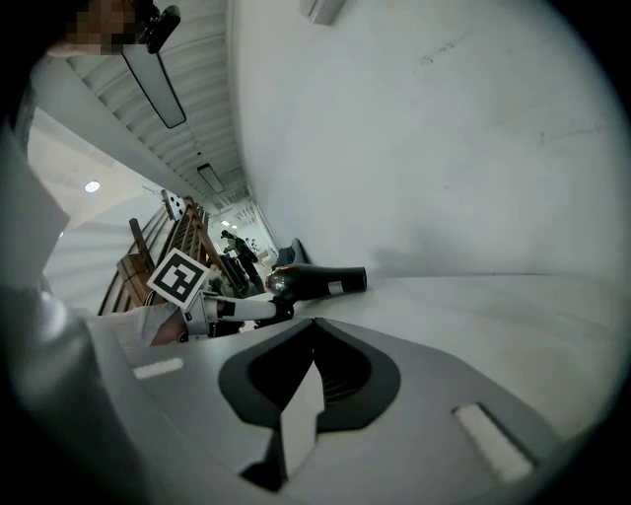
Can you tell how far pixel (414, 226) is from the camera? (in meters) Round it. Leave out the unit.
0.29

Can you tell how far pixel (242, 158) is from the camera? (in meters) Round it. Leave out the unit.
2.07

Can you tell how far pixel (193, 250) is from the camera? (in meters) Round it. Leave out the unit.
1.93

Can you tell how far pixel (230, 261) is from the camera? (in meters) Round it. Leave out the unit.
3.58

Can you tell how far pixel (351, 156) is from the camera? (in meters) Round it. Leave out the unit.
0.34

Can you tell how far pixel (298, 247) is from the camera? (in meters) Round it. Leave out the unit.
1.25

